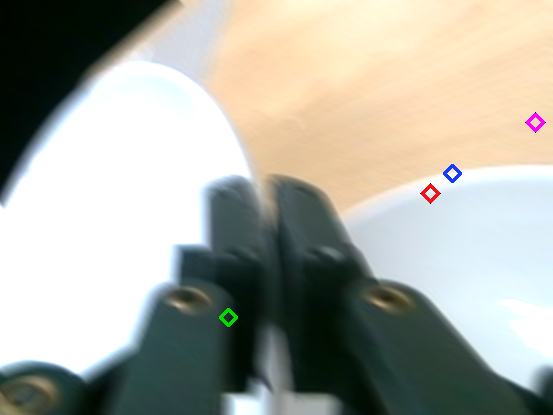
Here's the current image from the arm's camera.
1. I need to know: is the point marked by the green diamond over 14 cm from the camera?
No
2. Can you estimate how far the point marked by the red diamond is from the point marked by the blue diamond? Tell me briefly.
About 3.7 cm, straight-line.
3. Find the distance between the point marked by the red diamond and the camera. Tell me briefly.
Roughly 16.7 cm from the viewpoint.
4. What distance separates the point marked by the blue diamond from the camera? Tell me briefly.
Looks like 19.8 cm.
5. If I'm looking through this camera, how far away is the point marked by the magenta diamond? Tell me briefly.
Roughly 18.5 cm.
